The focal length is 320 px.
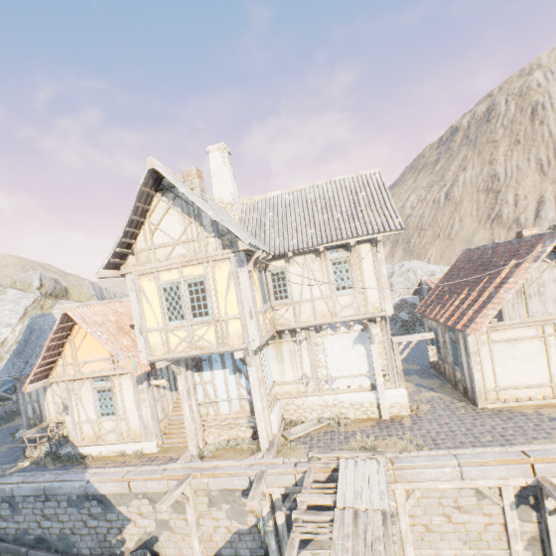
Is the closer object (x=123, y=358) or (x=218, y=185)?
(x=123, y=358)

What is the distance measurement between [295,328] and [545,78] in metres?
89.3

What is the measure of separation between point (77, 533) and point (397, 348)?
537 inches

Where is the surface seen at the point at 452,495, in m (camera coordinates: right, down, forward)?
(4.87, 6.12, 8.85)

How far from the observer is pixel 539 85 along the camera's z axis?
68.8m

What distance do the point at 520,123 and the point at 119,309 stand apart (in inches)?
3207

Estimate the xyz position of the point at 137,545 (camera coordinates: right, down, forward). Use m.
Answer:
(-4.87, 9.26, 10.38)

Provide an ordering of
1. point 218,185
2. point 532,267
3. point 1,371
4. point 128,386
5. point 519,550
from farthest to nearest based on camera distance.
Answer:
1. point 1,371
2. point 218,185
3. point 128,386
4. point 532,267
5. point 519,550

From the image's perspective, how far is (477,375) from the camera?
1206cm

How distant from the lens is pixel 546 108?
62.6 meters

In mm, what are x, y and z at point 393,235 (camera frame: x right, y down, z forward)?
(25730, -9302, 72849)

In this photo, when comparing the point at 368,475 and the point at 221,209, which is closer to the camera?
the point at 368,475

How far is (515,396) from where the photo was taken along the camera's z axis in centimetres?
1186

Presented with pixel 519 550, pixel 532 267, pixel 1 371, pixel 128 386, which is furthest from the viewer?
pixel 1 371

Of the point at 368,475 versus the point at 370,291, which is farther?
the point at 370,291

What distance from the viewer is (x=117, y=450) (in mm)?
12453

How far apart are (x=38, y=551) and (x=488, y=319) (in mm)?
18236

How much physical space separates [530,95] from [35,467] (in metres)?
94.8

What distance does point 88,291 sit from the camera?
4324cm

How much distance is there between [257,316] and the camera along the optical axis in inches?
397

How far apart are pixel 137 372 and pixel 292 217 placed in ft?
28.2

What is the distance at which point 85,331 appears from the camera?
11.7 meters

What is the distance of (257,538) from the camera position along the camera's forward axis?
9.72m
